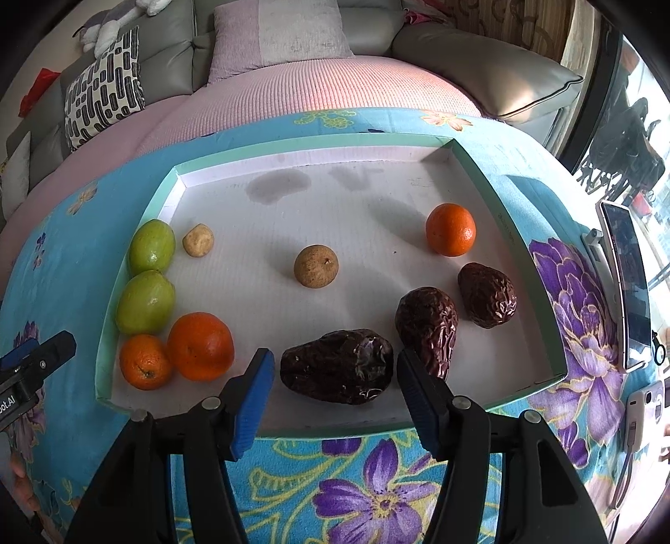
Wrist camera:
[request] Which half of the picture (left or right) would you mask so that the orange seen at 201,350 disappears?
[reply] left
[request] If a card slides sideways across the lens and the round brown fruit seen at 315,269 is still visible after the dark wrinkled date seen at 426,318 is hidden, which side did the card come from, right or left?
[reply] right
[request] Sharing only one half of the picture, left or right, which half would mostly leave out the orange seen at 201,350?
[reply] right
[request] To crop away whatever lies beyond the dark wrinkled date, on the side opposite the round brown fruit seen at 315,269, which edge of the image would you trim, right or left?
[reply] right
